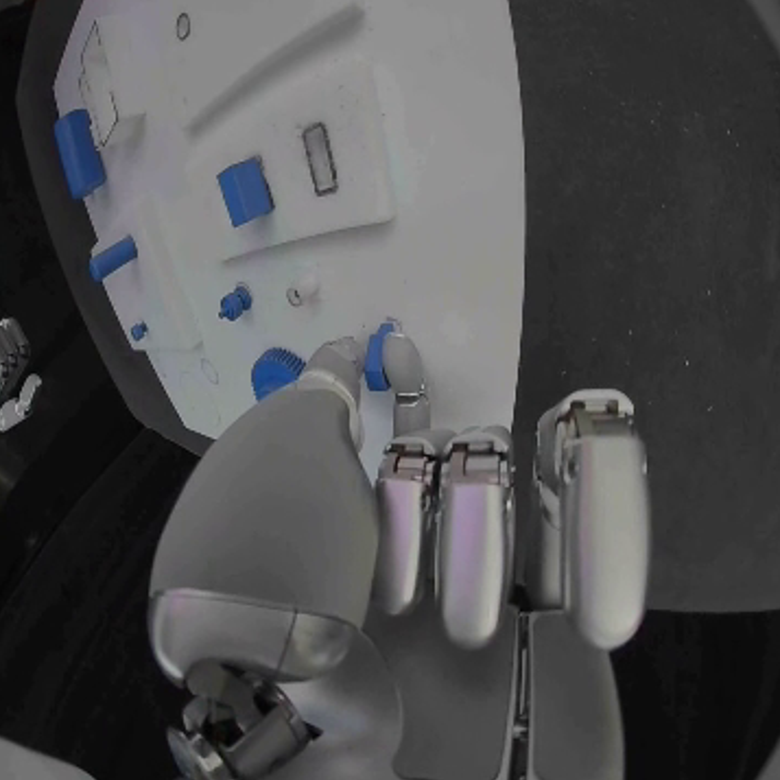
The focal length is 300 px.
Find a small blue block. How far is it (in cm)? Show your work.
Position in the image: (245, 191)
Edge pixels: (237, 165), (253, 217)
Apparent size = sqrt((253 - 237)^2 + (217 - 165)^2) = 54 px
True size: about 2.1 cm
Distance from the camera = focal length * true size / apparent size = 300 * 2.1 / 54 = 11.7 cm
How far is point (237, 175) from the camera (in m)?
0.11
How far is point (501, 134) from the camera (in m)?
0.08
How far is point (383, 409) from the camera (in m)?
0.17
